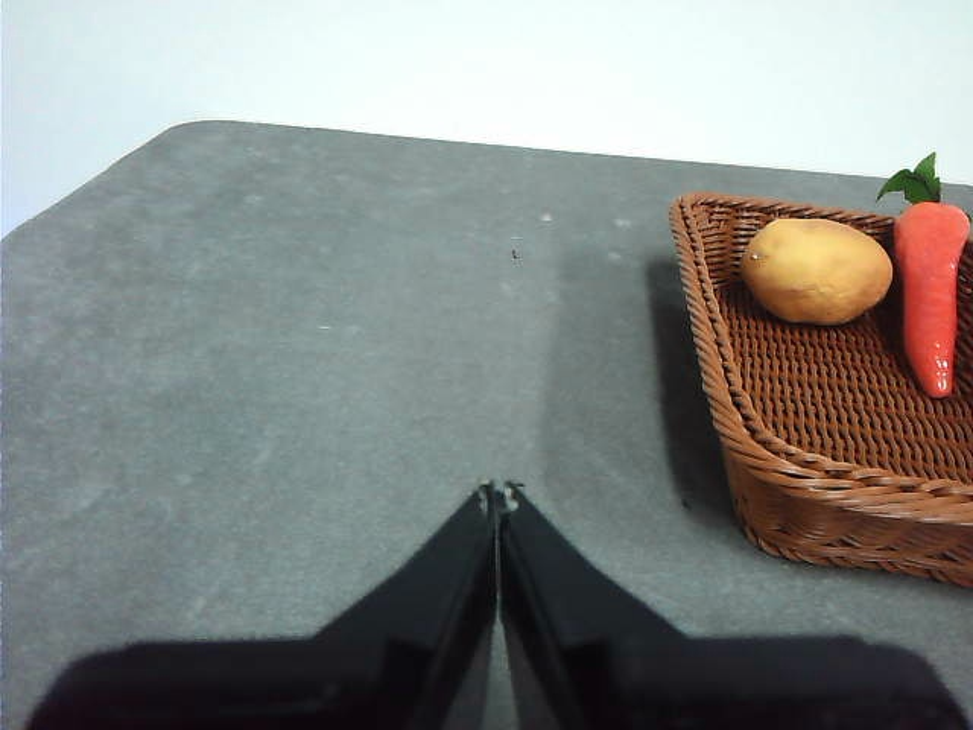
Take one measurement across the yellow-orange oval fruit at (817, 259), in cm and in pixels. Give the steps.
True size ≈ 6.0 cm
Edges: (817, 219), (817, 324)
Size in the image = 324 - 219 = 105 px
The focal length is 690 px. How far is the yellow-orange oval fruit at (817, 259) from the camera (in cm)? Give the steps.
Distance from the camera = focal length · true size / size in the image = 690 · 6.0 / 105 = 39.4 cm
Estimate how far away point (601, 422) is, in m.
0.34
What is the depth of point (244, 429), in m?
0.31
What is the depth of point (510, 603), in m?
0.11
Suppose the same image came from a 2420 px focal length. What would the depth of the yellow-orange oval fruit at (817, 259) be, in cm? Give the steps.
Distance from the camera = focal length · true size / size in the image = 2420 · 6.0 / 105 = 138.3 cm
